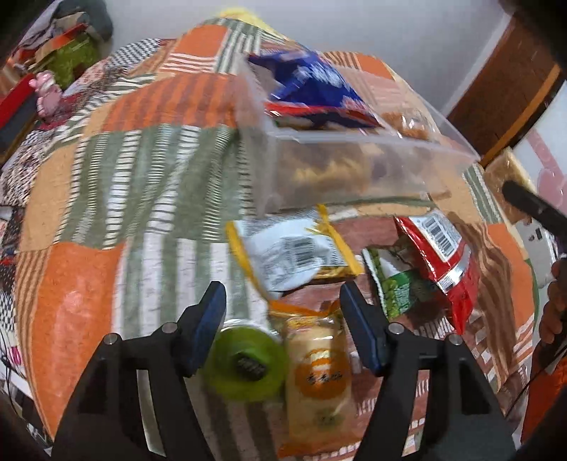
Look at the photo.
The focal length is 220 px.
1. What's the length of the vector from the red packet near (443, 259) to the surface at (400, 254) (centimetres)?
3.6
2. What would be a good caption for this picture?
A robot gripper reaches over colourful packets scattered on a striped patchwork cloth beside a clear plastic bin.
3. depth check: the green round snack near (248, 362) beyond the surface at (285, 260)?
No
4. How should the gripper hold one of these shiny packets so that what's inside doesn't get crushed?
Gently, with light pressure.
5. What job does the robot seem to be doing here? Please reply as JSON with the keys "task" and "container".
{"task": "picking up packets and sorting them into a bin", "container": "clear plastic bin"}
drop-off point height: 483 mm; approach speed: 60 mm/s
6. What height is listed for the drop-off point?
The drop-off point height is listed as 483 mm.
